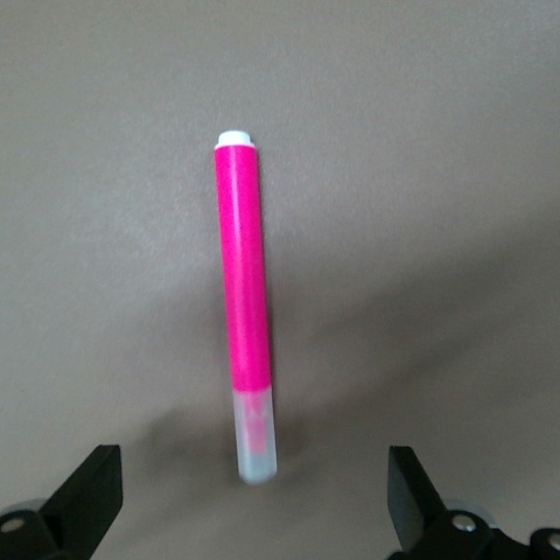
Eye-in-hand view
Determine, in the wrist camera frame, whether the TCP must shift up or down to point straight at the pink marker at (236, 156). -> Up.
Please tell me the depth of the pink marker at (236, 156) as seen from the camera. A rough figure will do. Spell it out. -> Fifteen centimetres.
